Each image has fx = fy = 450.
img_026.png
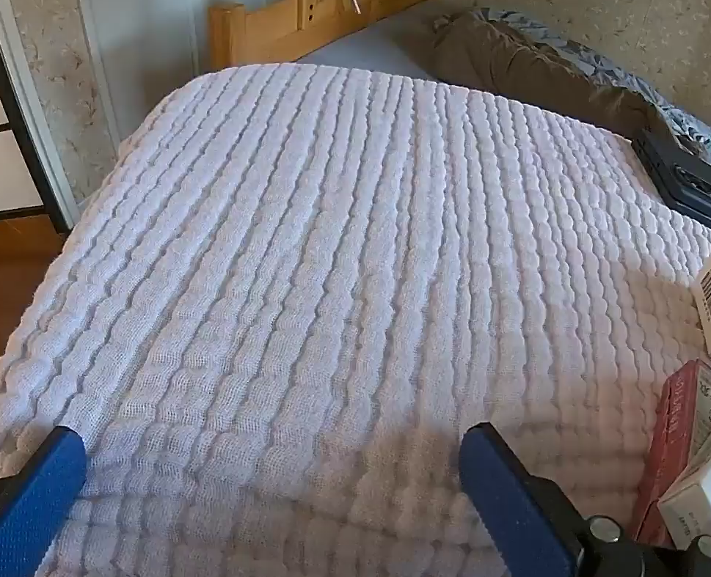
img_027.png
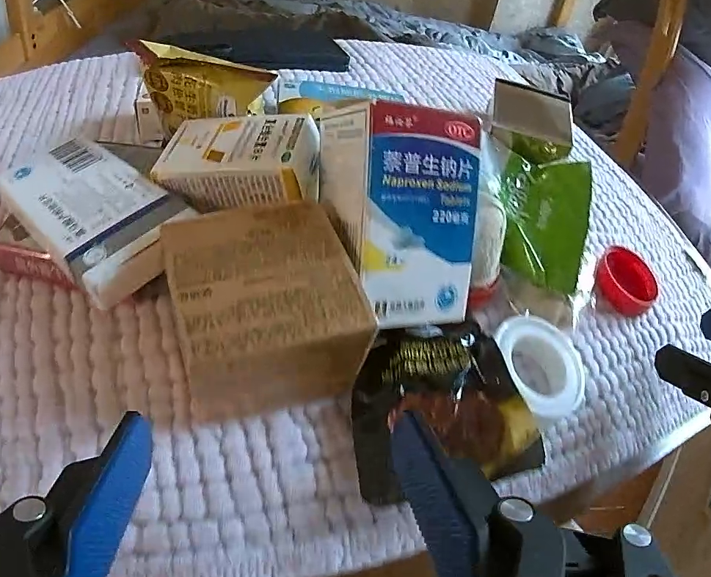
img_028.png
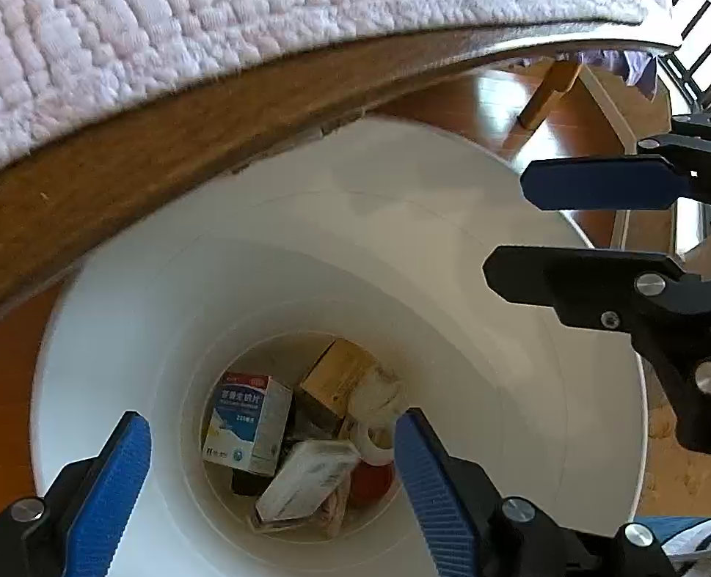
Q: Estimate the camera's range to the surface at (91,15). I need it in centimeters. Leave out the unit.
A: 9.3
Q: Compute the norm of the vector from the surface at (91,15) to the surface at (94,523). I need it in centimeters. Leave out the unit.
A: 12.8
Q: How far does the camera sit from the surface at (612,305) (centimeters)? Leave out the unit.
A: 8.2
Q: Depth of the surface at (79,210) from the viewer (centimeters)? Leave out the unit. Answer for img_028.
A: 7.6
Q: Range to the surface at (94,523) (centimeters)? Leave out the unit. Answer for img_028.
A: 6.7
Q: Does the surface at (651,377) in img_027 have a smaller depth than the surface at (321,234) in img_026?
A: nope
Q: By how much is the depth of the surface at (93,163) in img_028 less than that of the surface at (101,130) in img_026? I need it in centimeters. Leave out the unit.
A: 103.3
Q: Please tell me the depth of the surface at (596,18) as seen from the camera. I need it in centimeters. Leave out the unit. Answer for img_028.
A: 17.0
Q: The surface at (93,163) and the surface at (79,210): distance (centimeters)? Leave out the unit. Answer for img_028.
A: 1.2
